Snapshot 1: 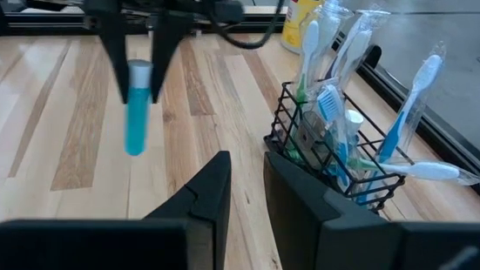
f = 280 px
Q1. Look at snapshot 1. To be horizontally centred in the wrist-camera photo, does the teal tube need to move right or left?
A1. right

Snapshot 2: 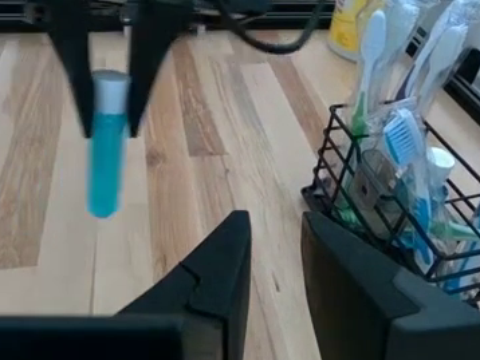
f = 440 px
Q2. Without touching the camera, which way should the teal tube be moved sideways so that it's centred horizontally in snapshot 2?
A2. right

